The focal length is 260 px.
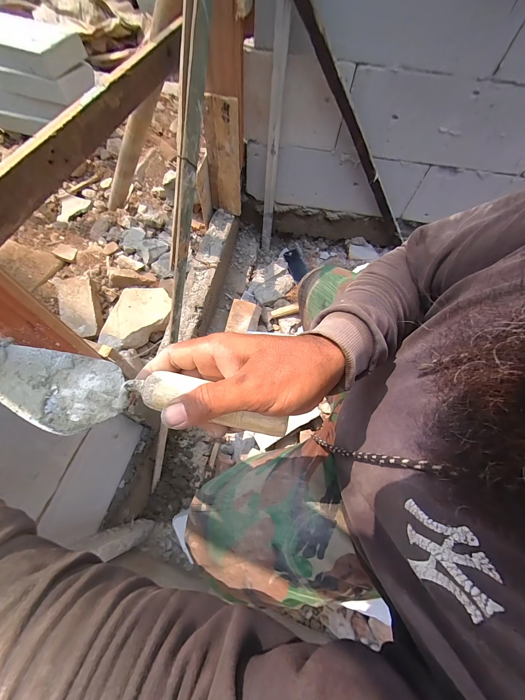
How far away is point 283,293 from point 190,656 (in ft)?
3.200

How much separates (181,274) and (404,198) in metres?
0.964

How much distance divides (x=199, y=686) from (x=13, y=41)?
180.8 cm

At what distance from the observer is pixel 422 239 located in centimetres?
30.4

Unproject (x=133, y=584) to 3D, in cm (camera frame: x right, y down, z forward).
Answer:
(-10.9, 19.8, 22.2)

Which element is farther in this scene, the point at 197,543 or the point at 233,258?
the point at 233,258

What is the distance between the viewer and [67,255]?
99.2cm

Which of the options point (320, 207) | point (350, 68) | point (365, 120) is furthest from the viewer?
point (320, 207)

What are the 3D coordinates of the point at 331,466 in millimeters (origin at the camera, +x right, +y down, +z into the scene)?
(113, 190, 430)

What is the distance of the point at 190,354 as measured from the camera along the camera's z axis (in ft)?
0.690

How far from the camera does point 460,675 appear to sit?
140 mm

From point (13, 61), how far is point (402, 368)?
5.710 ft

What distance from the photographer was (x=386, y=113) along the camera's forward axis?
30.25 inches

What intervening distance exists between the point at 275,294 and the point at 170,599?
3.054ft

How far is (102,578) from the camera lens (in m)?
0.211

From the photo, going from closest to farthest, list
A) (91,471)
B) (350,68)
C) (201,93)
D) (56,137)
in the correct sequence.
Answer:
(201,93) → (56,137) → (91,471) → (350,68)

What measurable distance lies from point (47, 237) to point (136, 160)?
509mm

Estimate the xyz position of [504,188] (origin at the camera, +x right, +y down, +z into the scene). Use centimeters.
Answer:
(84.1, -55.9, 91.4)

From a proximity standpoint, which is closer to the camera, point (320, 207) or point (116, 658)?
point (116, 658)

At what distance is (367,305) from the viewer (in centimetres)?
26.4

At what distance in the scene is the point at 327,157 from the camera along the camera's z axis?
2.883 feet

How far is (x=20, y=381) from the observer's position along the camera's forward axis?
8.85 inches

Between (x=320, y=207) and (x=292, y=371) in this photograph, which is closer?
(x=292, y=371)
